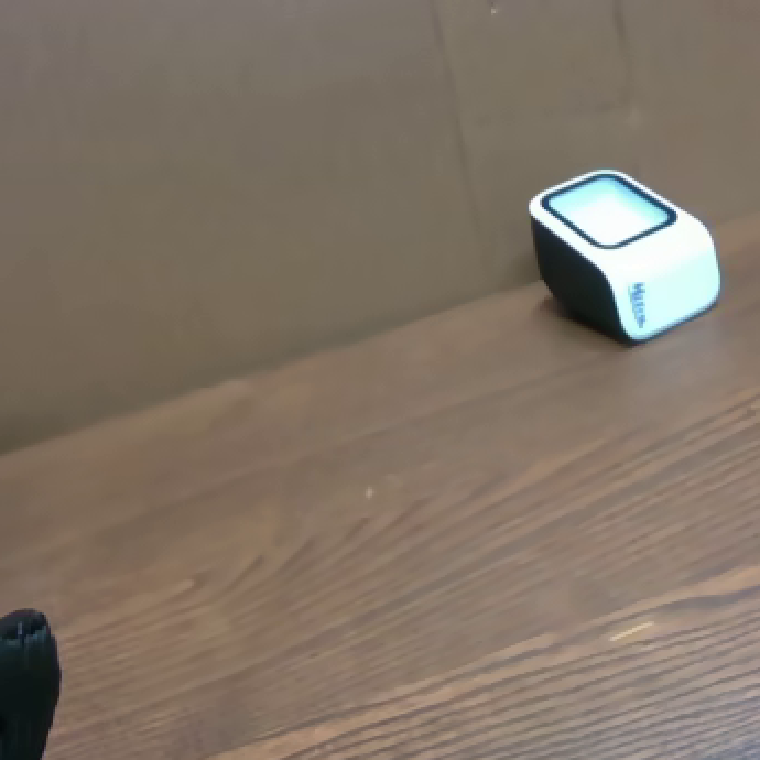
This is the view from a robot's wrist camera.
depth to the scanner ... 48.5 centimeters
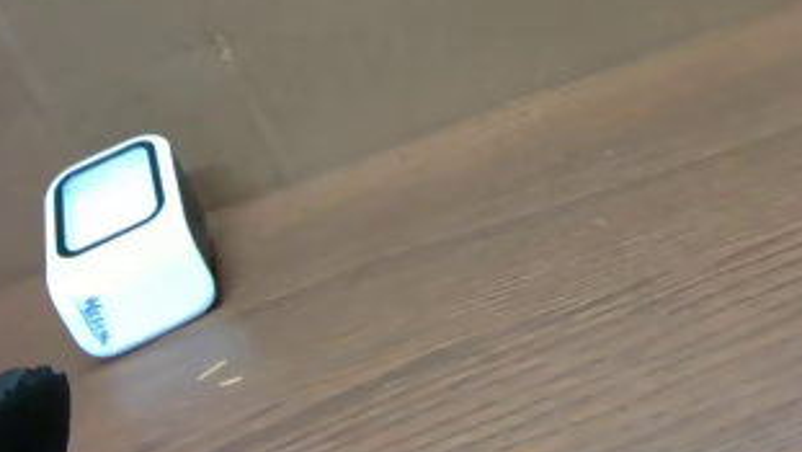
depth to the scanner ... 51.0 centimeters
